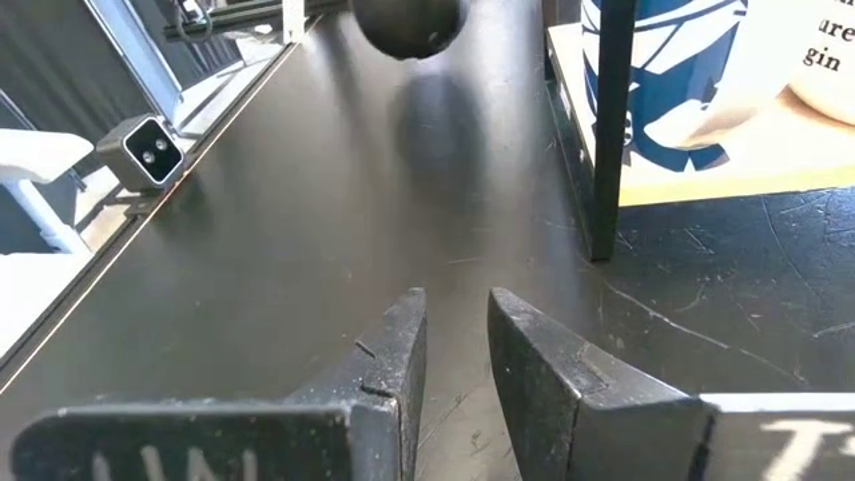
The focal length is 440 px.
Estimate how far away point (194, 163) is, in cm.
37.8
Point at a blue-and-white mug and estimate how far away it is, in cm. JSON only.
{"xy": [716, 47], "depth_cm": 13.9}
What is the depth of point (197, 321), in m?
0.241
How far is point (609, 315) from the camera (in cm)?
19.4
